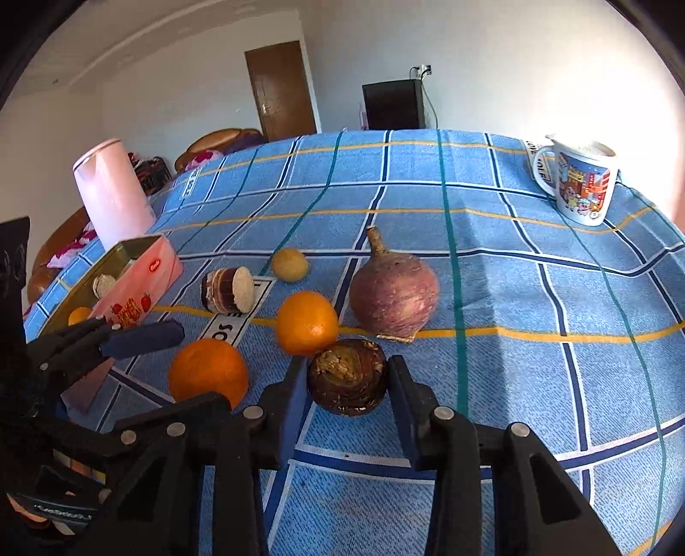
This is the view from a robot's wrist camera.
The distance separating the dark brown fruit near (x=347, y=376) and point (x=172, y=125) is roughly 180 inches.
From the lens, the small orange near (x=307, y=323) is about 5 inches away.
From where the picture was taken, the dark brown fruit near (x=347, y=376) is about 4 inches away.
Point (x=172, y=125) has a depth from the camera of 108 inches.
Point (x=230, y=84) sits 108 inches from the camera.
